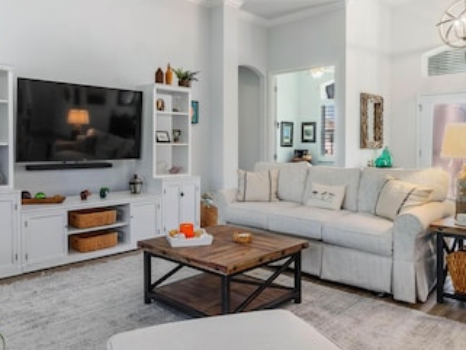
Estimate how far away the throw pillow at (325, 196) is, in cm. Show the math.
Edges: (307, 195), (344, 198)
Physical size ~ 36.4 cm
Size in pixels = sqrt((344 - 307)**2 + (198 - 195)**2) = 37 px
Focal length ~ 420 px
Distance = focal length * physical size / size in pixels = 420 * 36.4 / 37 = 413.2 cm
